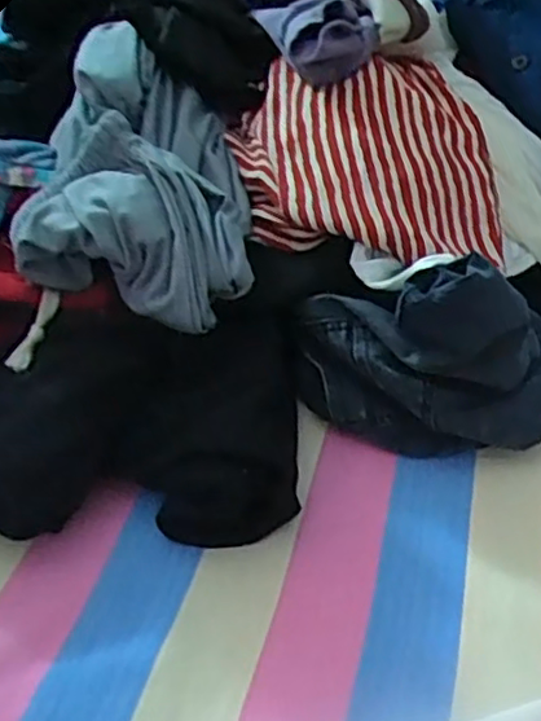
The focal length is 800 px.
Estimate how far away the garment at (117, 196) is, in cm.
59.1
